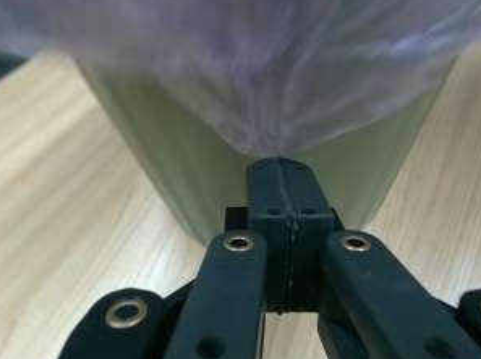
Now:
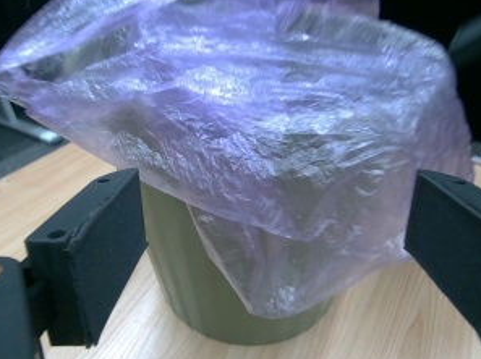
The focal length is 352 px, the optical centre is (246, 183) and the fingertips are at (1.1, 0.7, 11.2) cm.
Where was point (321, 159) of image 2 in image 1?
out of view
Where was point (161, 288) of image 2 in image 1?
[165, 205]
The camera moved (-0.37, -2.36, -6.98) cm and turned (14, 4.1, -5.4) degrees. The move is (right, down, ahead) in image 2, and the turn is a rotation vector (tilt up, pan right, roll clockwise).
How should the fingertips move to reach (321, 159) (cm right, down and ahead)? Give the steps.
In image 1: out of view, so can't triangulate
Depth ≈ 14.2 cm
Right of the camera = (x - centre x) · depth / focal length = (321 - 246) · 14.2 / 352 = 3.0 cm
Down from the camera = (y - centre y) · depth / focal length = (159 - 183) · 14.2 / 352 = -1.0 cm
From the fingertips = (right, down, depth) - fingertips = (3.0, -1.0, 14.2) - (1.1, 0.7, 11.2) = (1.9, -1.7, 3.0) cm
If I closed now, would that point be between the fingertips? no
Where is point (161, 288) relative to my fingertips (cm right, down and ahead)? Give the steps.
In image 1: (165, 205)
Lens distortion: small
With the camera's turn undone = (165, 205) rotated by (-14, -4.1, 5.4) degrees = (128, 286)
Shift in x = 128 - 161 = -33 px
Pixels from centre = 128 - 246 = -118 px
Depth = (focal length · move right - pixels from centre · move ahead) / shift = (352 · (-0.37) - (-118) · (-6.98)) / (-33) = (-130.24 - 823.64) / (-33) = -953.88 / (-33) = 28.9 cm
Right of the camera = (x - centre x) · depth / focal length = (161 - 246) · 28.9 / 352 = -7.0 cm
Down from the camera = (y - centre y) · depth / focal length = (288 - 183) · 28.9 / 352 = 8.6 cm
From the fingertips = (right, down, depth) - fingertips = (-7.0, 8.6, 28.9) - (1.1, 0.7, 11.2) = (-8.1, 7.9, 17.7) cm
If I closed now, would that point be between the fingertips? no
